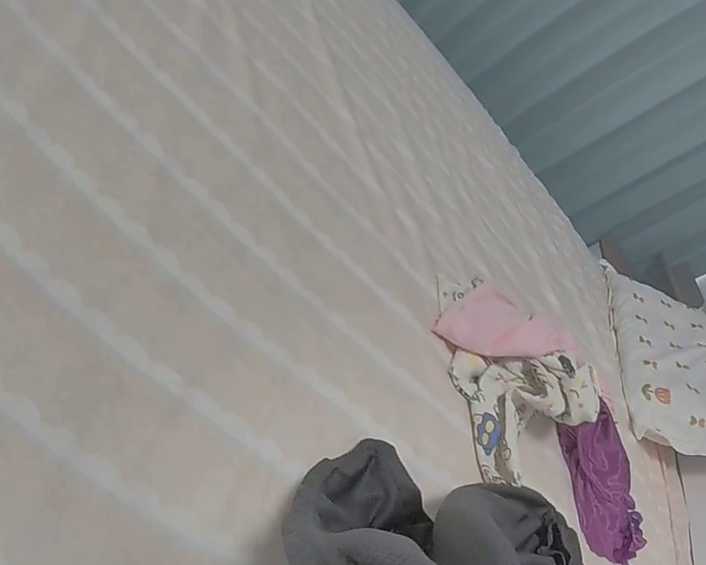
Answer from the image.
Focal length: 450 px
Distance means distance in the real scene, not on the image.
<question>How far is point (226, 477) located from point (533, 101)?</question>
<answer>around 1.58m</answer>
<question>How far from the camera would you say point (172, 204) is?</question>
<answer>around 0.39m</answer>
<question>Compute the norm of the vector from point (533, 2) to point (533, 60).</question>
<answer>around 0.19m</answer>
<question>Depth ordering question: point (226, 477) in front of point (533, 60) relative to the camera?</question>
<answer>yes</answer>
<question>What depth does the camera see point (675, 176) at?</question>
<answer>around 1.39m</answer>
<question>If I'm looking through this camera, how far away is point (533, 2)?</question>
<answer>around 1.32m</answer>
